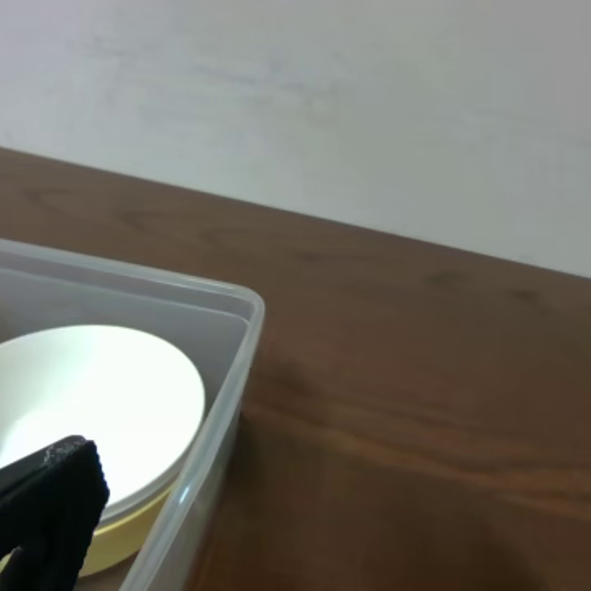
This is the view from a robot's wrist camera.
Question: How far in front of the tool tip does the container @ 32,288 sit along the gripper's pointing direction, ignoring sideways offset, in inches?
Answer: 7.4

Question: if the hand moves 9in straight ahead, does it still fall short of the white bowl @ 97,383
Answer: nope

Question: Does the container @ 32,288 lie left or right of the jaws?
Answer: left

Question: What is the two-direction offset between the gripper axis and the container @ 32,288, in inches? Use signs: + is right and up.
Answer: [-6.8, -1.8]

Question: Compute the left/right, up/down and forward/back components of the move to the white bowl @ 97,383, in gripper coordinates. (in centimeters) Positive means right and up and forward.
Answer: [-13.2, -8.6, 15.9]

